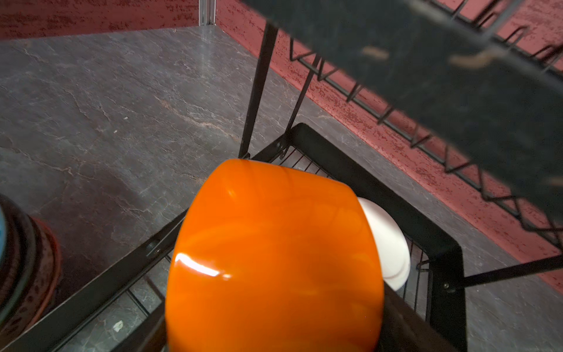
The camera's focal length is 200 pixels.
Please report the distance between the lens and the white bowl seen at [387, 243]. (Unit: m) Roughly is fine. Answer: Approximately 0.22 metres.
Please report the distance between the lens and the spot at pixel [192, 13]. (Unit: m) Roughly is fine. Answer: Approximately 0.58 metres.
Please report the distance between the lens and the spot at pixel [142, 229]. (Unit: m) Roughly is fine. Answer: Approximately 0.23 metres.
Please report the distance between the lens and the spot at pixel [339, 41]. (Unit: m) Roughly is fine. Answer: Approximately 0.05 metres.
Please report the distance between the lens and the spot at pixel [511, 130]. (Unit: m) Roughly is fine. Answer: Approximately 0.04 metres.
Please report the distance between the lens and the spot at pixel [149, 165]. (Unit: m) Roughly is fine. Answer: Approximately 0.27 metres.
